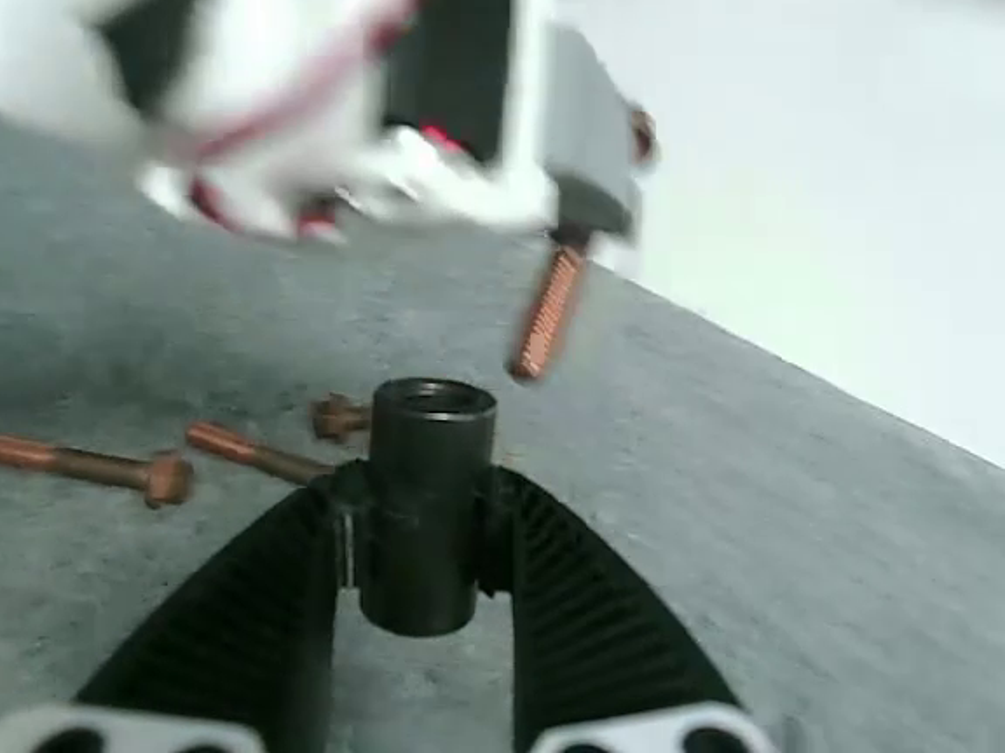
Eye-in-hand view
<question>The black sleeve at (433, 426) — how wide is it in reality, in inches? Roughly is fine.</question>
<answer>Best guess: 1 inch.</answer>
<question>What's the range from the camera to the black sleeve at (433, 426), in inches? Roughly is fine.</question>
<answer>Roughly 4 inches.</answer>
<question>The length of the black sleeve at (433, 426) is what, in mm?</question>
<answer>39 millimetres.</answer>
